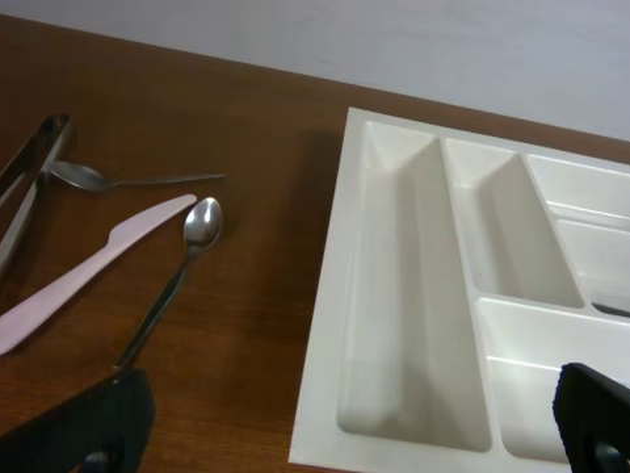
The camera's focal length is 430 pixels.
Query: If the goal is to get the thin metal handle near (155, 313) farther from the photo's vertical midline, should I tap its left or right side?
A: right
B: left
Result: A
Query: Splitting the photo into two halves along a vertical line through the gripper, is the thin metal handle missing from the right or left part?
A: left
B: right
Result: B
